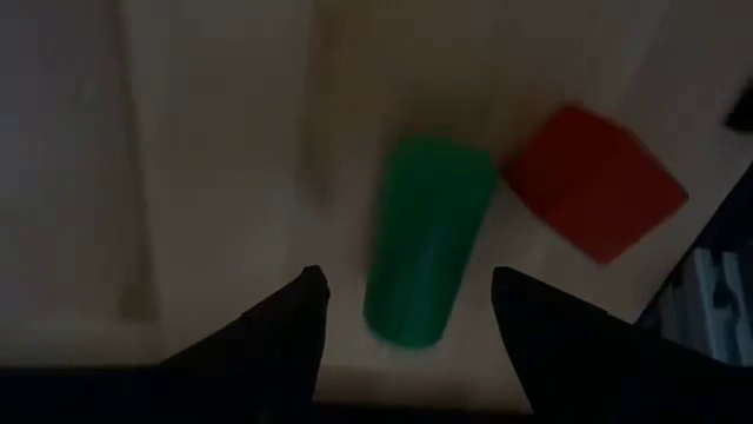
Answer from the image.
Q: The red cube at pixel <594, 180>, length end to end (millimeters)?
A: 44 millimeters end to end.
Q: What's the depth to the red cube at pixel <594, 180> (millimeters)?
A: That's 102 millimeters.
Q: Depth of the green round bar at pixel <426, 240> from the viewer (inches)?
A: 4.1 inches from the camera.
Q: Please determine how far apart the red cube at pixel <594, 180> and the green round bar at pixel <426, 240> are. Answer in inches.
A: It's about 1.9 inches.
